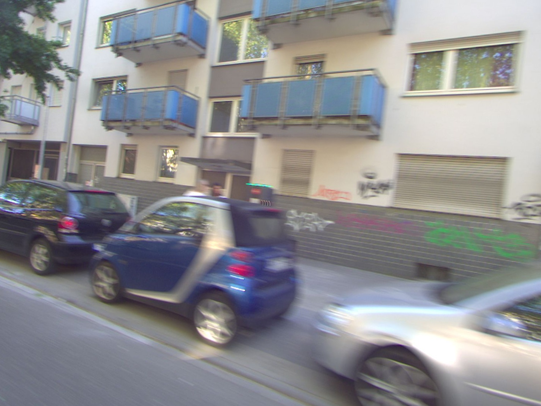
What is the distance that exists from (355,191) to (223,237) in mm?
6969

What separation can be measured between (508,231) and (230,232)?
742cm

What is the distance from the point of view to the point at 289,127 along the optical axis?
10.4 meters

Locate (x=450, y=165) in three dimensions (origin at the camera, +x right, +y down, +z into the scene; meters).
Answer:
(4.40, -0.88, 9.48)

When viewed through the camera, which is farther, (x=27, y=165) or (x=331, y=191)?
(x=27, y=165)

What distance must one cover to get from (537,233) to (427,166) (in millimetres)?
2681

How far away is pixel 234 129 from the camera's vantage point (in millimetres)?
12889

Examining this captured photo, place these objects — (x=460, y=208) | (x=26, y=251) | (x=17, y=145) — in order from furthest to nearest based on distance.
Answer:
1. (x=17, y=145)
2. (x=460, y=208)
3. (x=26, y=251)

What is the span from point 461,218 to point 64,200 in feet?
28.0

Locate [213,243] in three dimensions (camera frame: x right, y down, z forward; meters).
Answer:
(-0.63, 0.43, 4.10)

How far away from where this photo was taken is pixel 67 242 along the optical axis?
5.65m

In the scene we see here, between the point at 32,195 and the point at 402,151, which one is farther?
the point at 402,151

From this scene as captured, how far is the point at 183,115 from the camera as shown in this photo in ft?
41.6

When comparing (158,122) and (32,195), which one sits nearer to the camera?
(32,195)

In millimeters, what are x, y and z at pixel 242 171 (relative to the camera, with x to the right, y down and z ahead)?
(-941, -1020, 12483)

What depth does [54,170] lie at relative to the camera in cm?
1795

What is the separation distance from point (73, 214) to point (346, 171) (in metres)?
7.18

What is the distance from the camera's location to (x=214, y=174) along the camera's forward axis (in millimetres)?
13146

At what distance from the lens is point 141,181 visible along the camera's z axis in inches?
572

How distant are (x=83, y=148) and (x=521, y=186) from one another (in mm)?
16960

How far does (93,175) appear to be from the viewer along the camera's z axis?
16648 mm

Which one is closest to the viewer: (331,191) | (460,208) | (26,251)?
(26,251)

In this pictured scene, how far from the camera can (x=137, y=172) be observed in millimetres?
14730
